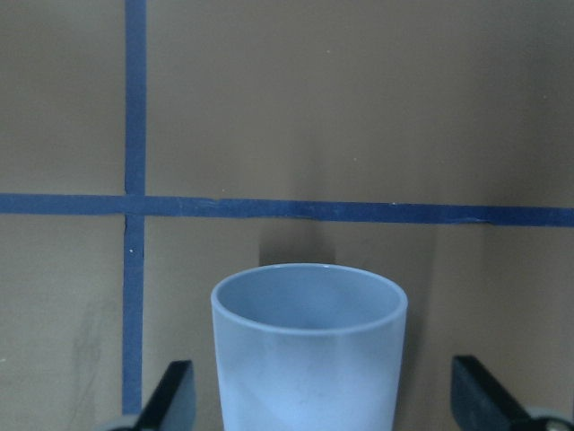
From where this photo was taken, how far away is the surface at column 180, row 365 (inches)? 5.5 inches
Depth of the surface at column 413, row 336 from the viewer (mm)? 214 millimeters
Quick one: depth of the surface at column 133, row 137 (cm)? 20.3 centimeters
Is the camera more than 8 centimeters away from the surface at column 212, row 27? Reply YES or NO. YES
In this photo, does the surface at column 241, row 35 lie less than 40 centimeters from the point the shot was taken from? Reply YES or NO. YES
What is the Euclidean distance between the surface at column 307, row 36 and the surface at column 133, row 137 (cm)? 9.8 centimeters
